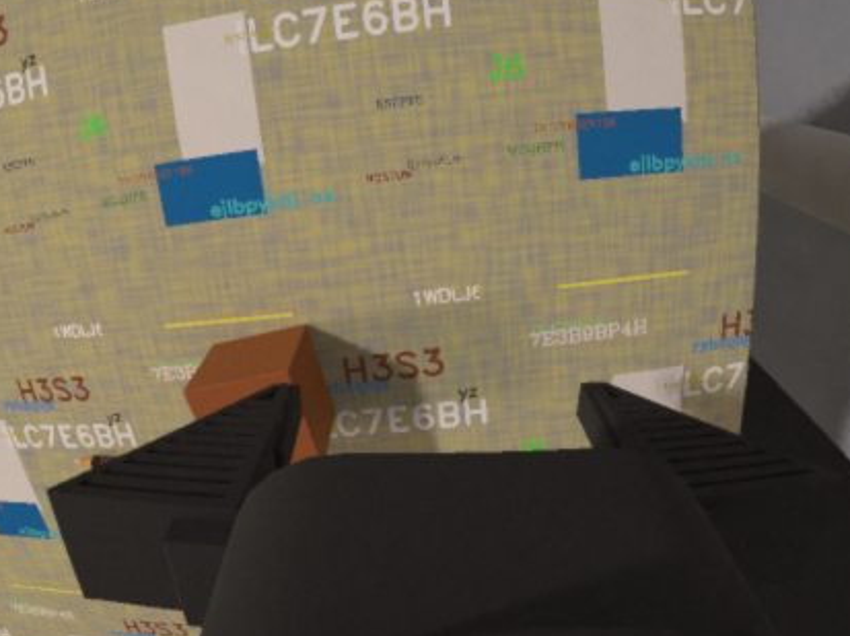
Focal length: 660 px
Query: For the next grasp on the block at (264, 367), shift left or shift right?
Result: I'd say left.
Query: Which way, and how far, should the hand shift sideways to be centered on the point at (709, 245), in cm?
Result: That's 12.7 cm right.
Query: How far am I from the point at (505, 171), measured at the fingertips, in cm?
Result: Approximately 13.6 cm.
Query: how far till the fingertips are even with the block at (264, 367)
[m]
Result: 0.093 m along the approach axis.
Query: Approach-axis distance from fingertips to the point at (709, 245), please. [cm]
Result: Roughly 12.6 cm ahead of the tips.
